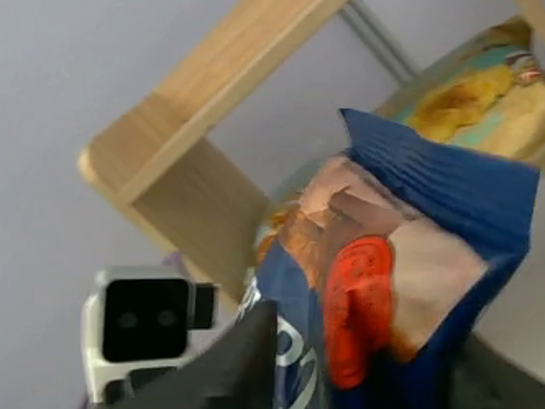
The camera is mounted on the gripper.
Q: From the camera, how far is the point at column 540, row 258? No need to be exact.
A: 0.79 m
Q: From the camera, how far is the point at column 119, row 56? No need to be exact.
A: 0.87 m
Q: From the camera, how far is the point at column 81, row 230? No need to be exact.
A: 0.83 m
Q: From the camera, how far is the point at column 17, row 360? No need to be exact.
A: 0.80 m
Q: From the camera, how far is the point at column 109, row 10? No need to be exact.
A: 0.87 m
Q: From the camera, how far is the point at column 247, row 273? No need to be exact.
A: 0.65 m
